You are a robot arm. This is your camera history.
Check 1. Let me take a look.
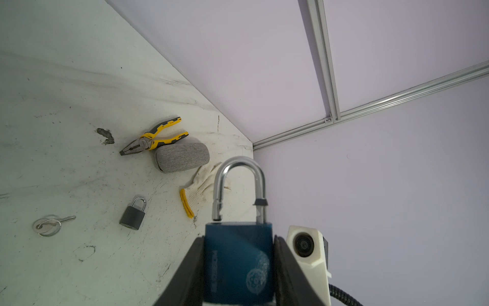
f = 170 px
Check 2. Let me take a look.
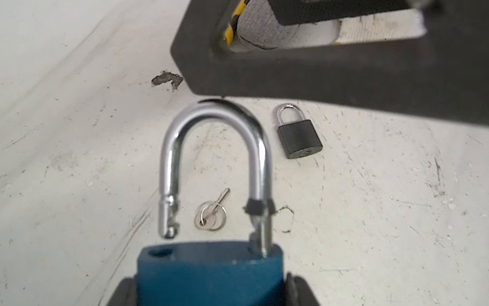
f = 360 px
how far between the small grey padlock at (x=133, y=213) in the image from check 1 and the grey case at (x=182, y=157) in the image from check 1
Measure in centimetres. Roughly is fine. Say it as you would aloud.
fourteen centimetres
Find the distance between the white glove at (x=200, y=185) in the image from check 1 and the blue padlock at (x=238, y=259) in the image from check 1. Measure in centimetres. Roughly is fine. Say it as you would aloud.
thirty-nine centimetres
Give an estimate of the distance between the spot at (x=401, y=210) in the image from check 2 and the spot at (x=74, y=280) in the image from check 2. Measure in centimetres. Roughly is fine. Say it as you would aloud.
twenty-six centimetres
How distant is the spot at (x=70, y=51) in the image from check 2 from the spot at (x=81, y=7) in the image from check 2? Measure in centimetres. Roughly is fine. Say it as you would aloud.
seven centimetres
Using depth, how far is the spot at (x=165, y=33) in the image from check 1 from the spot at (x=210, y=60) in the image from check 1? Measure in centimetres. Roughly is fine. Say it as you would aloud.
thirteen centimetres
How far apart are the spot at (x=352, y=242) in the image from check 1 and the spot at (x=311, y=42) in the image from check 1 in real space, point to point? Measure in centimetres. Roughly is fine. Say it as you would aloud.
sixty centimetres
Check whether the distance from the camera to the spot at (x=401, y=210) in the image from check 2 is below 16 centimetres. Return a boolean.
false
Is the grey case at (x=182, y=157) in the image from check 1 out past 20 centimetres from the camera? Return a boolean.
true
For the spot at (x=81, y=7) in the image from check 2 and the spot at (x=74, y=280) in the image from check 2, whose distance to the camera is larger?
the spot at (x=81, y=7) in the image from check 2
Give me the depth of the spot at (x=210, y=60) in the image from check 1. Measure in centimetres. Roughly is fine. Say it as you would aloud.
fifty-one centimetres
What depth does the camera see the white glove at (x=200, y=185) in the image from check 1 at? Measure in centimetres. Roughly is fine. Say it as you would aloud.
forty-six centimetres
